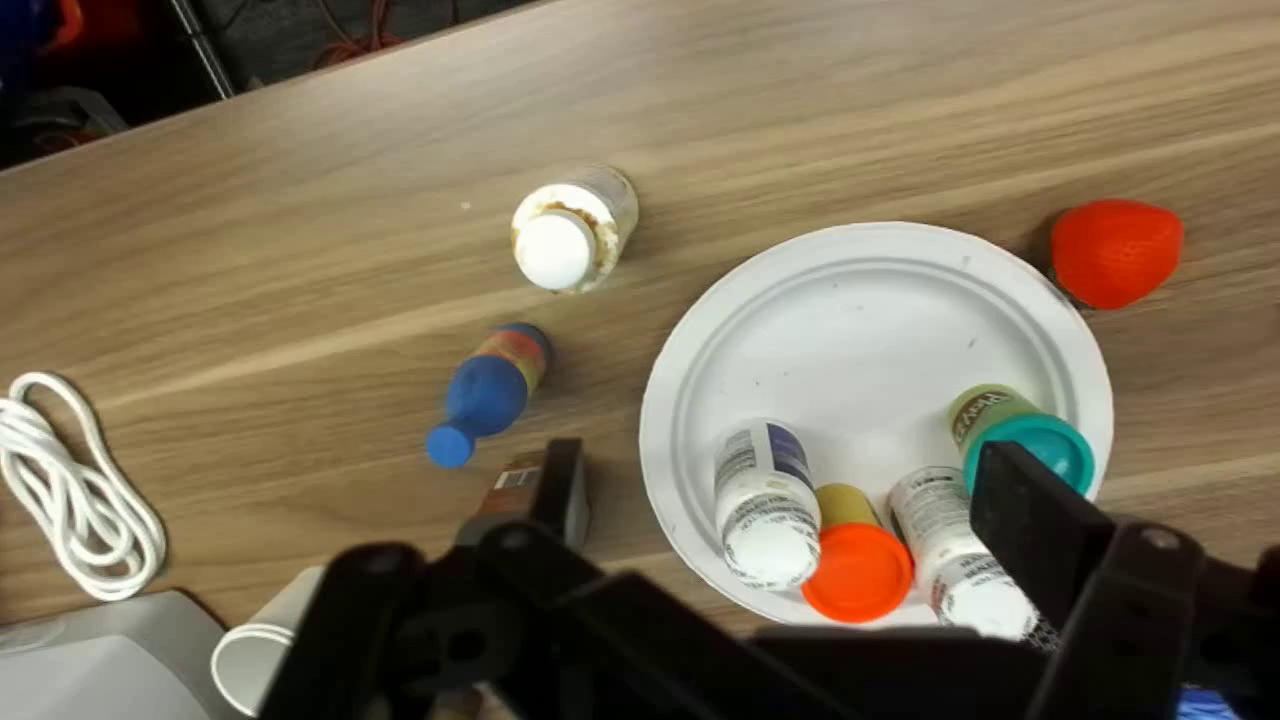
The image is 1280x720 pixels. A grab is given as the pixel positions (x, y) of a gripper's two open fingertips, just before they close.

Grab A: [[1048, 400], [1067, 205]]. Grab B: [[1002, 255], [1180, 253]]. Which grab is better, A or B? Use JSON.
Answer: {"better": "B", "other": "blocked"}

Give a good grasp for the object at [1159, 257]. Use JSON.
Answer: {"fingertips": [[1049, 313], [1139, 171]]}

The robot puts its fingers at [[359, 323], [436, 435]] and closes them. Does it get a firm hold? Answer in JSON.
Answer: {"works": false, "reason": "slips"}

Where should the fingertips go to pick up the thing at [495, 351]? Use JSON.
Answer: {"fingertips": [[408, 436], [543, 386]]}

